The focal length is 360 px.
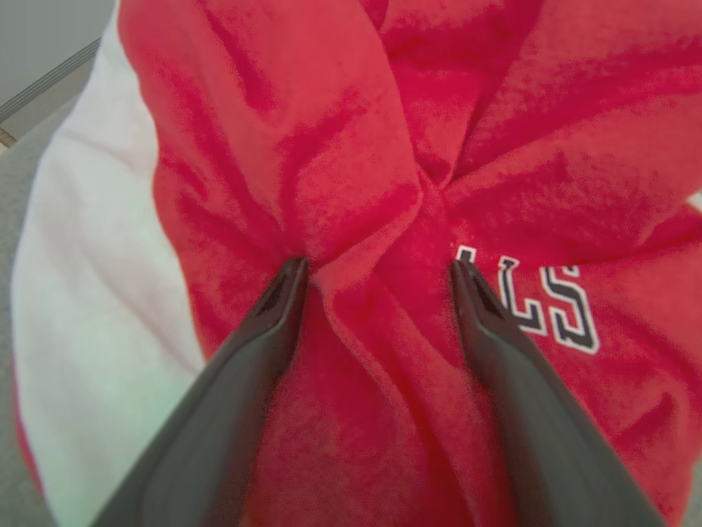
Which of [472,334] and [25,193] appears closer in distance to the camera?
[472,334]

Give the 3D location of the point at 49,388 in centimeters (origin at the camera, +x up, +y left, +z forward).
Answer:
(-3.1, 7.4, 8.8)

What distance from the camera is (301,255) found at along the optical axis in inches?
3.94

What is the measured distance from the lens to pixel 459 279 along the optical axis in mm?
92

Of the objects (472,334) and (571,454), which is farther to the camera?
(472,334)

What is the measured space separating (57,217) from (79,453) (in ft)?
0.214

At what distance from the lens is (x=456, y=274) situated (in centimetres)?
9.3

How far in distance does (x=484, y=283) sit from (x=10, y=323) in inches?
4.87

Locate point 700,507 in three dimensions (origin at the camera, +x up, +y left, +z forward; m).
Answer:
(-0.060, -0.086, 0.080)

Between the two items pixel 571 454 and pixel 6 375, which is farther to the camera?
pixel 6 375

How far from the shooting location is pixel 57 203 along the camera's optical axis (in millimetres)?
105

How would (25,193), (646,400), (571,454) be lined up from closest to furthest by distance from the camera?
(571,454) < (646,400) < (25,193)

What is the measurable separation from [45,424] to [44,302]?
3.1 centimetres

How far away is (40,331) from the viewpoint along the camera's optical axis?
0.304ft

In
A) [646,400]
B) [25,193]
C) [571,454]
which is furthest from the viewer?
[25,193]

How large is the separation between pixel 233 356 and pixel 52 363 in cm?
5.4

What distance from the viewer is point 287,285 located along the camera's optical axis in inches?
3.60

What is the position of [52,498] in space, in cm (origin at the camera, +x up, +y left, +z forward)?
(-5.4, 6.8, 8.1)

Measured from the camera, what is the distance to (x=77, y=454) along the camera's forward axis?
8.4 centimetres

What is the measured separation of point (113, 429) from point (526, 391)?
3.68 inches

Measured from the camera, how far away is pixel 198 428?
2.46 inches

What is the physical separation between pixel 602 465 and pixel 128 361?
102 mm

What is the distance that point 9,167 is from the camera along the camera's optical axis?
111mm
